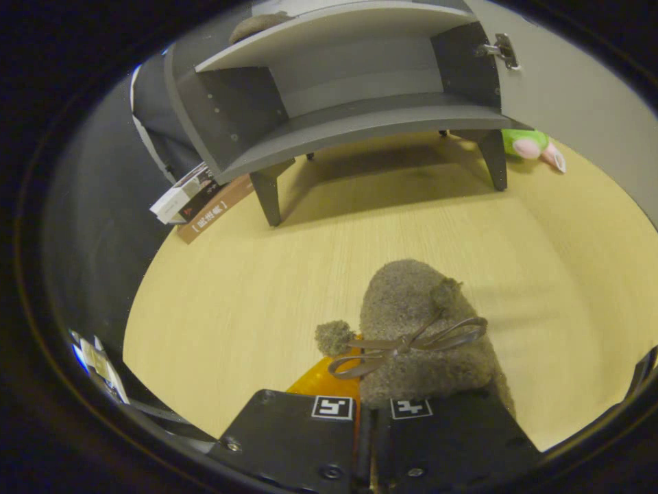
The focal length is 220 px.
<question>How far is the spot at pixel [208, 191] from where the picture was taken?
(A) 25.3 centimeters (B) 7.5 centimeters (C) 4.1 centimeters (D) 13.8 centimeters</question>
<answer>(A)</answer>
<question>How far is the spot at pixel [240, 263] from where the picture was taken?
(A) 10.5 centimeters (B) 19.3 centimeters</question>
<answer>(B)</answer>
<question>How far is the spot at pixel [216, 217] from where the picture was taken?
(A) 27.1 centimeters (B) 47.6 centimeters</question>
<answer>(A)</answer>
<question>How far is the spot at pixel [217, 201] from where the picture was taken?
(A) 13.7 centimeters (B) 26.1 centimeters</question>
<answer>(B)</answer>
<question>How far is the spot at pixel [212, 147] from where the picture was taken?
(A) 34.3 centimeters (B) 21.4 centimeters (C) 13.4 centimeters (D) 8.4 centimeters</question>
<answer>(C)</answer>
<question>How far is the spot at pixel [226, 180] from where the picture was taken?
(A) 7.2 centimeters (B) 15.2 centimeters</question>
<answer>(B)</answer>
